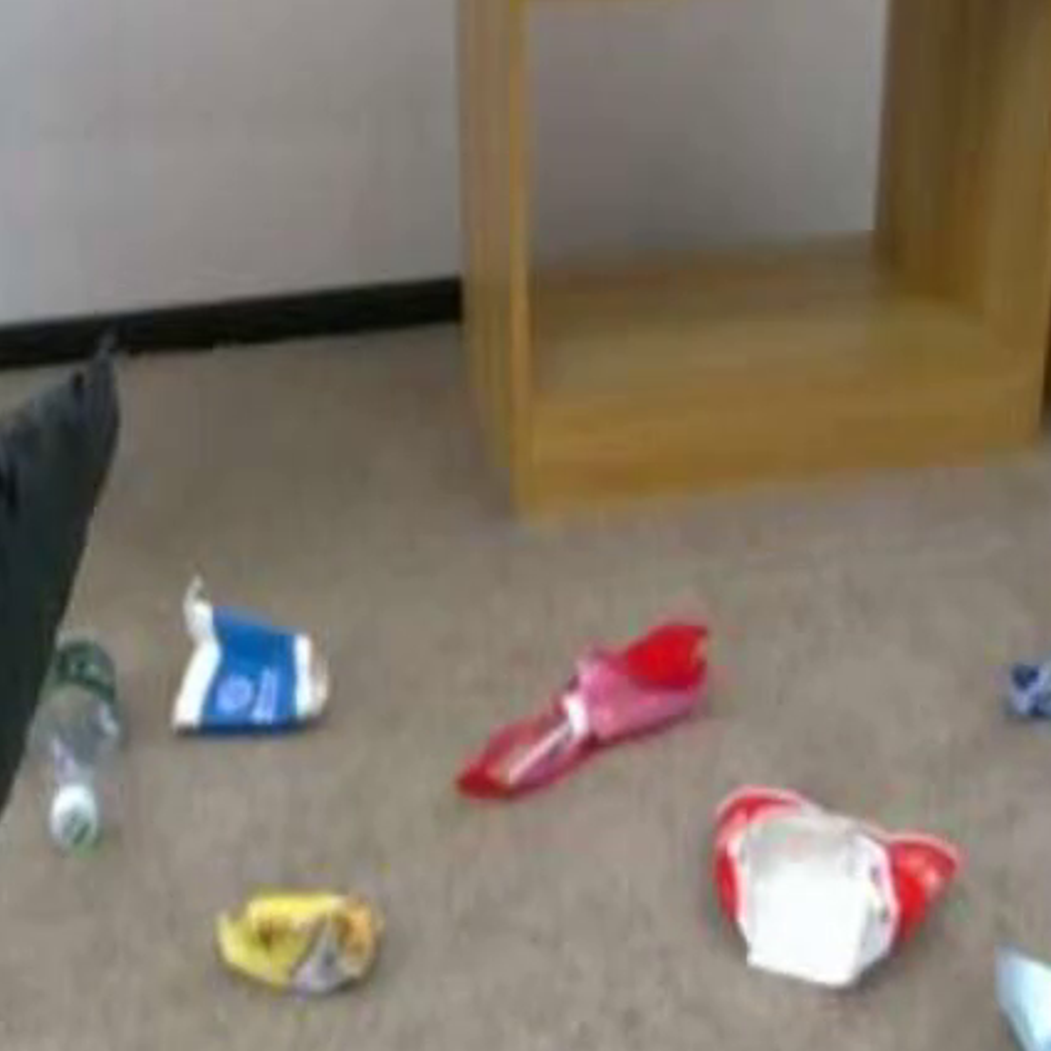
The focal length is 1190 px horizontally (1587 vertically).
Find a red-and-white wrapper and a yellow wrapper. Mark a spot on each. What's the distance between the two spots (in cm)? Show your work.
Red-and-white wrapper: at (819, 886), depth ≈ 73.8 cm
Yellow wrapper: at (307, 943), depth ≈ 74.2 cm
Offset across the image ≈ 32.2 cm
Depth offset = 74.2 − 73.8 = 0.4 cm
Total distance = √(offset across the image² + depth offset²) = √(32.2² + 0.4²) = 32.2 cm
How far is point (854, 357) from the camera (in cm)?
128.7
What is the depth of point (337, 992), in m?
0.738
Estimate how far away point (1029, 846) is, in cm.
82.0
